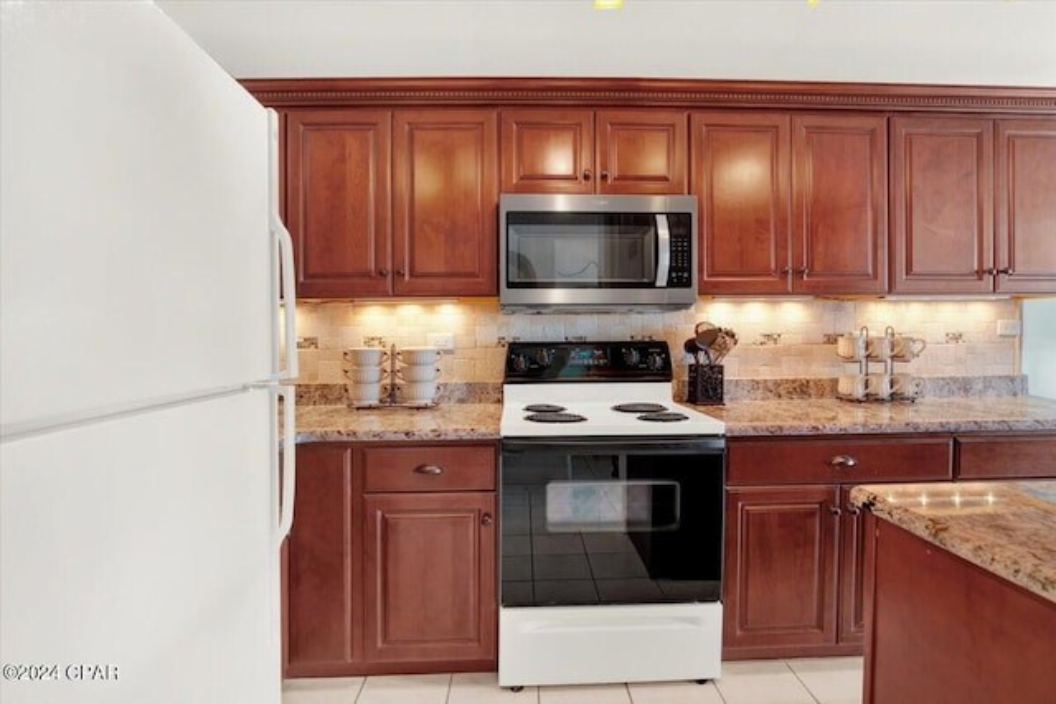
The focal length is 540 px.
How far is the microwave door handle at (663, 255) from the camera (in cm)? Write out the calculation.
Opposite edges: (663, 214), (662, 287)
Physical size: about 29.4 cm
Apparent size = sqrt((663 - 662)^2 + (287 - 214)^2) = 73 px
Depth = focal length * physical size / apparent size = 540 * 29.4 / 73 = 217.5 cm
